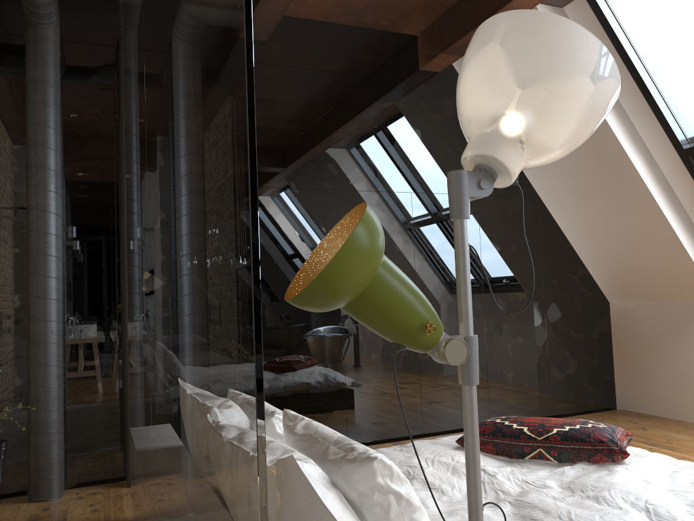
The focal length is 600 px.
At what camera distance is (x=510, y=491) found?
90.8 inches

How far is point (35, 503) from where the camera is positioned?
3582 mm

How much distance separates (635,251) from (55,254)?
4.46 metres

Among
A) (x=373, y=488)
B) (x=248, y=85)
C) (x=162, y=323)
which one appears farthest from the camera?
(x=162, y=323)

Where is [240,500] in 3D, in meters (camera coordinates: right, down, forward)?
(-0.13, 0.30, 0.74)

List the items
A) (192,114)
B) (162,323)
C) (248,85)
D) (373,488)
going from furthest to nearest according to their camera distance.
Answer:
(162,323), (373,488), (192,114), (248,85)

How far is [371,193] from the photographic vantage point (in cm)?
488

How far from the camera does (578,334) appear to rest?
5595mm

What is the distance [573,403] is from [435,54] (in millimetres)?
3341

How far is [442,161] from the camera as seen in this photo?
203 inches

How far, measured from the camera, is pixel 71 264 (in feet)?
13.1

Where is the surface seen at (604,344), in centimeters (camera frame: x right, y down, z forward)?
(244, 79, 571)

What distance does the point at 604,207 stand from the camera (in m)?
5.03

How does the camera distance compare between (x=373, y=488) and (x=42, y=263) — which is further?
(x=42, y=263)

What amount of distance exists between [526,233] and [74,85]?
3852 millimetres

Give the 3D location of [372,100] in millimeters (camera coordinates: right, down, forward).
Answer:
(209, -1318, 4944)

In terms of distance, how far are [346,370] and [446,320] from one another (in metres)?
0.99

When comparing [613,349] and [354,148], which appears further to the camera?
[613,349]

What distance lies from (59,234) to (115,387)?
108cm

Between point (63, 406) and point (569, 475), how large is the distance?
2968mm

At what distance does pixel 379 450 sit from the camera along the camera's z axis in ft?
9.47

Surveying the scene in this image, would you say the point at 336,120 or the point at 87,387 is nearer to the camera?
the point at 87,387

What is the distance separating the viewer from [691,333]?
196 inches
